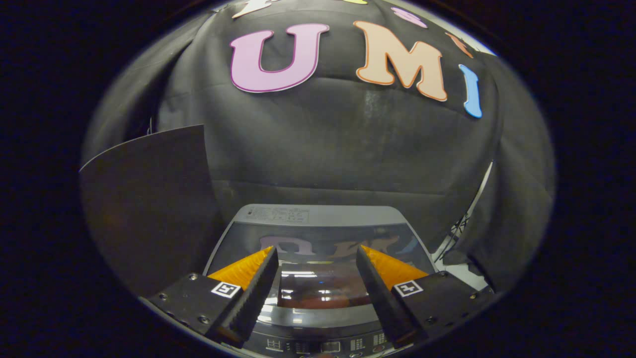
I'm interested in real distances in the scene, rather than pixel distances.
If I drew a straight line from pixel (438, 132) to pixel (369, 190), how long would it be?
0.21 m
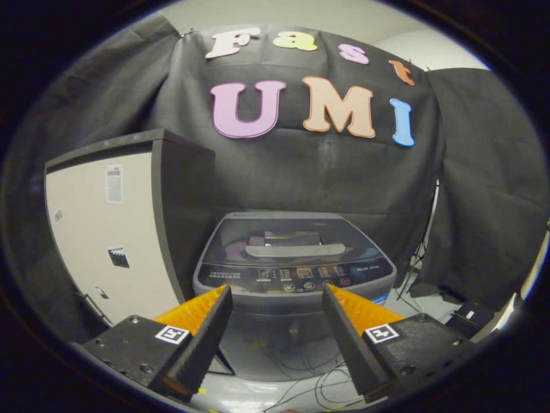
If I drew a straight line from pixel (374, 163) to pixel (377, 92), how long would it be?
0.19 m
